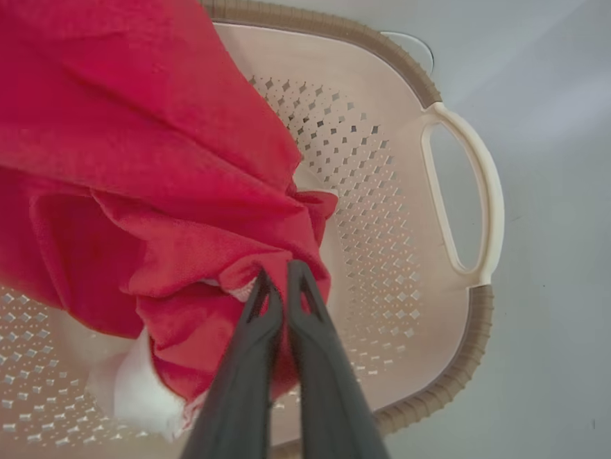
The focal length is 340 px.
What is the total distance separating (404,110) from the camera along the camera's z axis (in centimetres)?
21.1

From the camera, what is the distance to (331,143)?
10.31 inches

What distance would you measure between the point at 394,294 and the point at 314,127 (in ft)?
0.444

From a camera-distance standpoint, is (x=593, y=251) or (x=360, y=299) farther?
(x=593, y=251)

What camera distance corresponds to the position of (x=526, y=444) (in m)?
0.349

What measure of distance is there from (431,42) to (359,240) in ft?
0.486

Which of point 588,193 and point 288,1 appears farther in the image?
point 588,193

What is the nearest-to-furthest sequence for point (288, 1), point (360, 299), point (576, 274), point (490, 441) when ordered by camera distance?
point (288, 1)
point (360, 299)
point (490, 441)
point (576, 274)

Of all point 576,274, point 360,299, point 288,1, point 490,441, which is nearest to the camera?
point 288,1

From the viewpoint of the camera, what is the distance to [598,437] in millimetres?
379

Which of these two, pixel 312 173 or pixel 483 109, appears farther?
pixel 483 109

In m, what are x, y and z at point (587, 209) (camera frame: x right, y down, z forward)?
(0.392, -0.028, 0.481)

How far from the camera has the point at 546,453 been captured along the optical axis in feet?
1.155

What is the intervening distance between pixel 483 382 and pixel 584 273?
22.3cm

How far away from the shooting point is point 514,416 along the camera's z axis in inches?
13.93

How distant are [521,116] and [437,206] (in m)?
0.390

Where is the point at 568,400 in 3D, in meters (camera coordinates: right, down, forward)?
(0.287, 0.186, 0.380)

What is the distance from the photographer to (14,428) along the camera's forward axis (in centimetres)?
16.4

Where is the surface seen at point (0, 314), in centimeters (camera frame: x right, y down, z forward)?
(-18.2, 5.1, 18.8)

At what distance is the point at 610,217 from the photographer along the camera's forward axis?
19.45 inches

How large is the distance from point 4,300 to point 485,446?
0.415 m

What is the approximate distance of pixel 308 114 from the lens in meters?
0.251

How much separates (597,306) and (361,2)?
474mm
